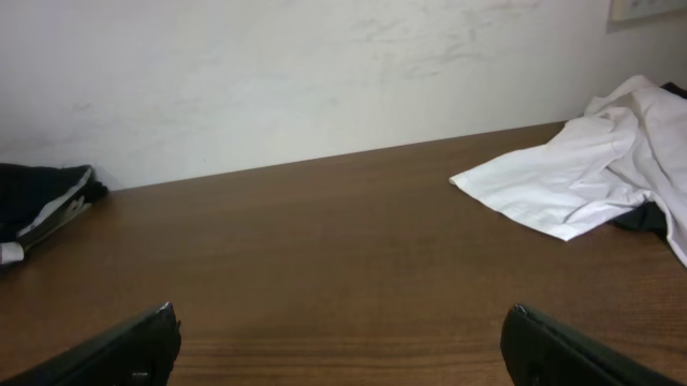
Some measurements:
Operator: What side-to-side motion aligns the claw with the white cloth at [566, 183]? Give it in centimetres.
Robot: right 26.8 cm
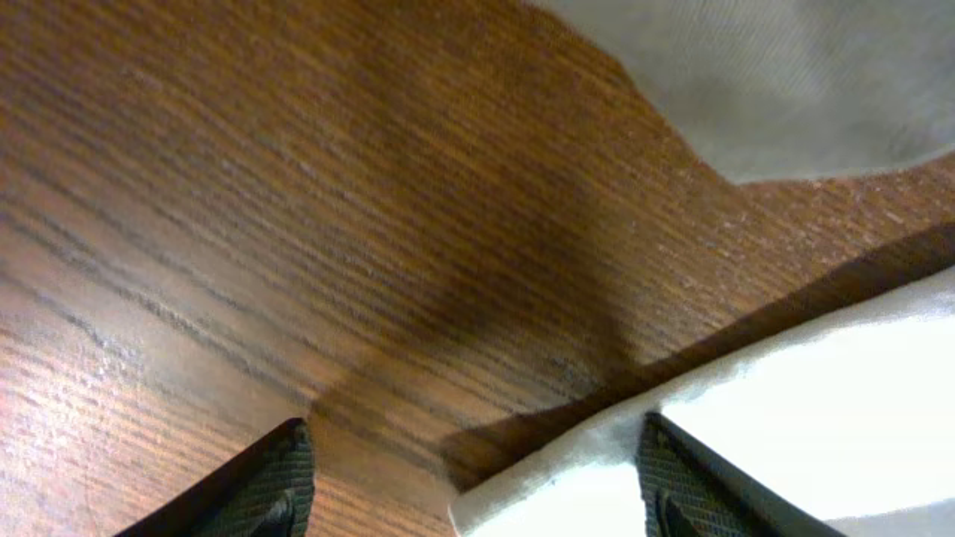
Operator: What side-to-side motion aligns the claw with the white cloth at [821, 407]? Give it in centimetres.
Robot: right 7.0 cm
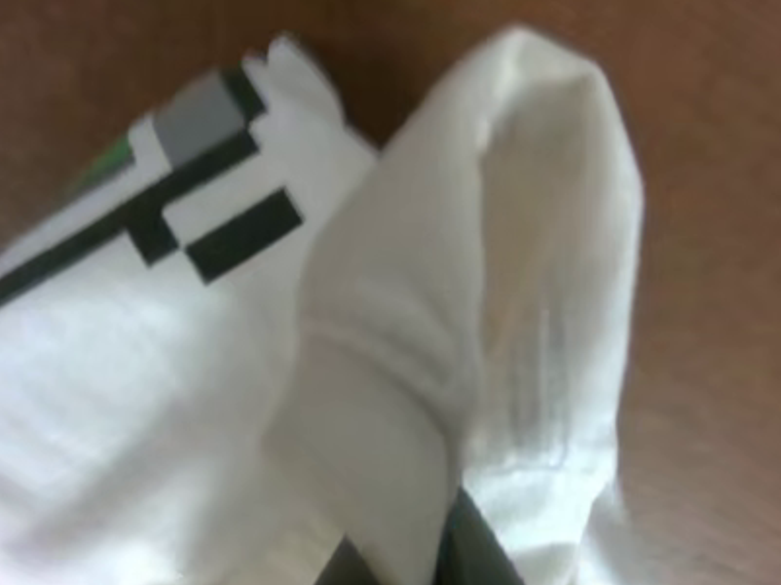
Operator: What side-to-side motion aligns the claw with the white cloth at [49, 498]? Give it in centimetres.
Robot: left 8.1 cm
